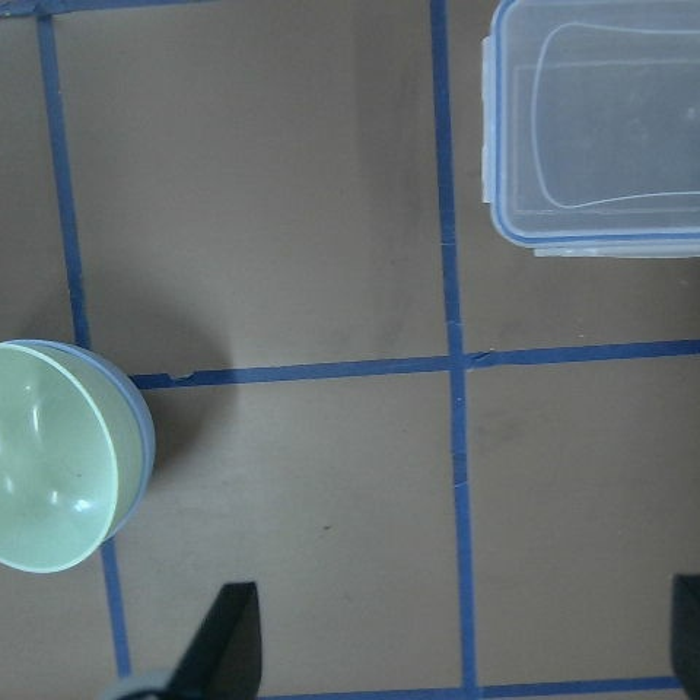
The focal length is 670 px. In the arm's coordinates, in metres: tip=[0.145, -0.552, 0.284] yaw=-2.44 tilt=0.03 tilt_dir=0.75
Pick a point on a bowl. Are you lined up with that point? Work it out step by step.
Bowl: at (47, 429)
Spot straight below the gripper: (442, 396)
Offset right in the image ≈ -0.267 m
Offset up in the image ≈ -0.020 m
Image right, in the arm's axes = (cos(yaw), sin(yaw)) = (cos(-2.44), sin(-2.44)) = (-0.764, -0.645)
Image up, in the arm's axes = (-sin(yaw), cos(yaw)) = (0.645, -0.764)
Move = offset right × image right + offset up × image up = -0.267 × (-0.764, -0.645) + (-0.020) × (0.645, -0.764) = (0.191, 0.187) m
Target = tip + move = (0.145, -0.552) + (0.191, 0.187) = (0.336, -0.365) m
Distance to move = √(0.191² + 0.187²) = 0.267 m
Lined up (within 0.02 m)? 0.267 ≥ 0.02, so no
